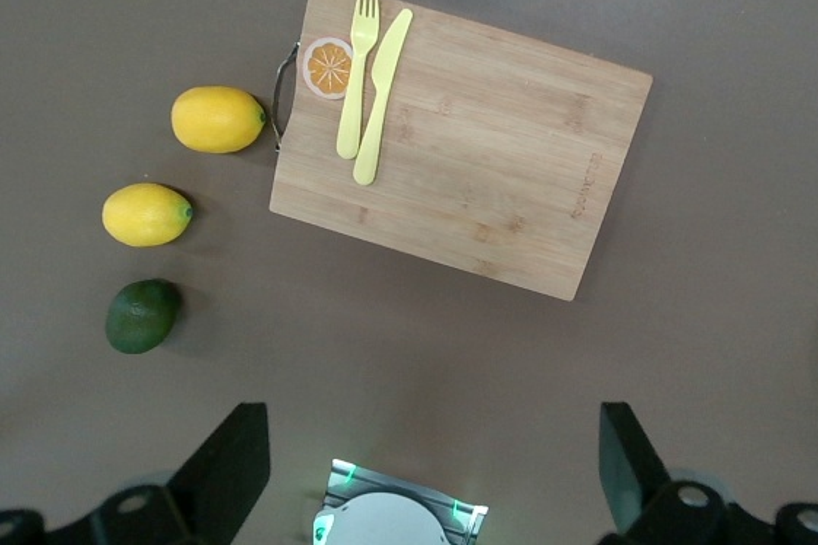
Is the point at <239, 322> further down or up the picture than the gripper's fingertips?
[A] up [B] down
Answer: A
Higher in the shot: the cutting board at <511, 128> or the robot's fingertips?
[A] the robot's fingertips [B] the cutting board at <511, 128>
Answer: B
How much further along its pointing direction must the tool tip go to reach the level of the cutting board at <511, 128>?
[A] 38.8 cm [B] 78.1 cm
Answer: A
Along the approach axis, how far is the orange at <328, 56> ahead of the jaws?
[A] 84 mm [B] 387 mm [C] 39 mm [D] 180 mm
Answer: B
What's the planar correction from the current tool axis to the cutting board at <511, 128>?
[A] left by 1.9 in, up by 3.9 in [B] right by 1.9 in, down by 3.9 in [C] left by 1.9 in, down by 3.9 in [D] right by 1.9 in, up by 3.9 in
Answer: D
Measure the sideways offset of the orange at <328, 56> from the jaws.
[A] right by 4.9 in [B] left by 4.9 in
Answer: B
